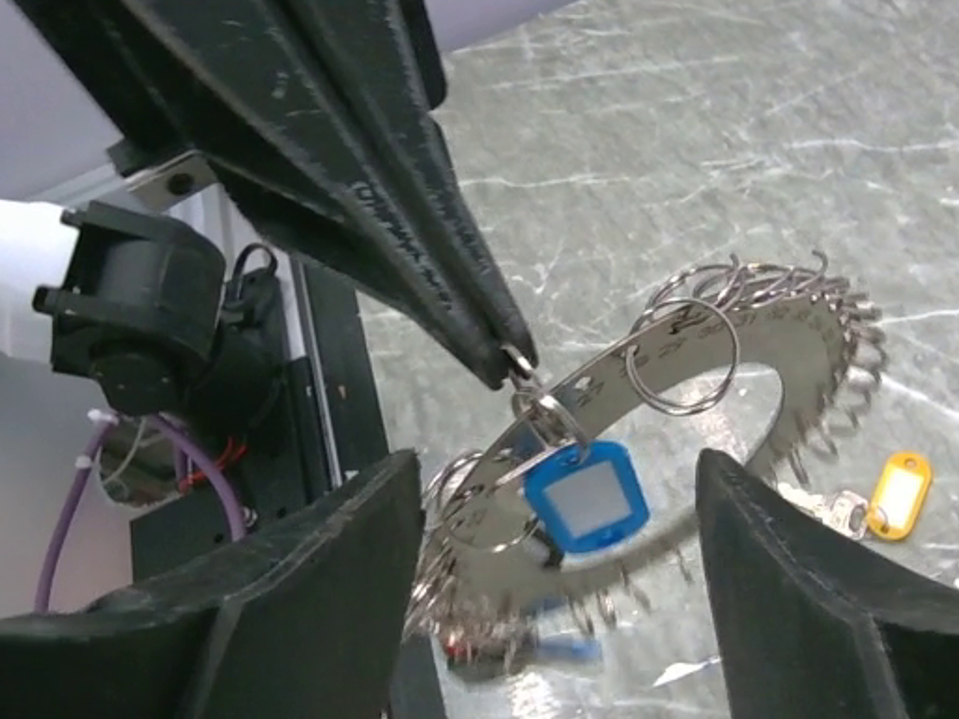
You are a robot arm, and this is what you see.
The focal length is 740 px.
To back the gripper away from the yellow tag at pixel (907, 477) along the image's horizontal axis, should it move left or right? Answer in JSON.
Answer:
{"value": "left"}
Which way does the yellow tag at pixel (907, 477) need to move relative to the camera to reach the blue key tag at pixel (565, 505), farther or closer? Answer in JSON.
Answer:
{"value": "closer"}
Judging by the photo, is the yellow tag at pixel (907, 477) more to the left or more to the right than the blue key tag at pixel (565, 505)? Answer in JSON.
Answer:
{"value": "right"}
